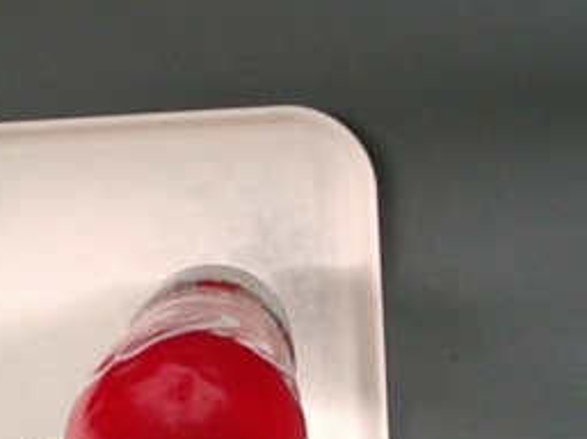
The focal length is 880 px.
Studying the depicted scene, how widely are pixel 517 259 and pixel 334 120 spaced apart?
0.298 ft

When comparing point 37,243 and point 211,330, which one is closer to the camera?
point 211,330

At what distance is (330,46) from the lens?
1.152 ft

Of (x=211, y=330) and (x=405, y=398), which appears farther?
(x=405, y=398)

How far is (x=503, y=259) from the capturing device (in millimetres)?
357

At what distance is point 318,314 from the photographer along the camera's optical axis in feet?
1.161

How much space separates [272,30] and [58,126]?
9.4 cm

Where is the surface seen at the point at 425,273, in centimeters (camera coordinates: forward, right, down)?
(35.6, 5.2, 2.1)

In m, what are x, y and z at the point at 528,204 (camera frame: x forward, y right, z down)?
(0.357, 0.092, -0.006)

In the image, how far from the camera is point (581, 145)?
1.171ft

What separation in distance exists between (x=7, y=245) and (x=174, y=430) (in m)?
0.220

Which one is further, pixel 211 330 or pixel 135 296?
pixel 135 296

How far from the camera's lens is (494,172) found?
356 mm

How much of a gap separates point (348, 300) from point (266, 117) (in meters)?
0.080

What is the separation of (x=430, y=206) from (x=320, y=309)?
0.060 meters

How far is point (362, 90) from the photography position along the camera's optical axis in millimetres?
352

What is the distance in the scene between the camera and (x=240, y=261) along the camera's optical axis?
35.2cm

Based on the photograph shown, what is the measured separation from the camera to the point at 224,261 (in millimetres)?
352

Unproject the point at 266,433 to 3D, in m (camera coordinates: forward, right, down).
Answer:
(0.163, -0.005, 0.039)

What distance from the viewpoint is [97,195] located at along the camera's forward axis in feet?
1.144

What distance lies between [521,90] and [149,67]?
0.148 meters
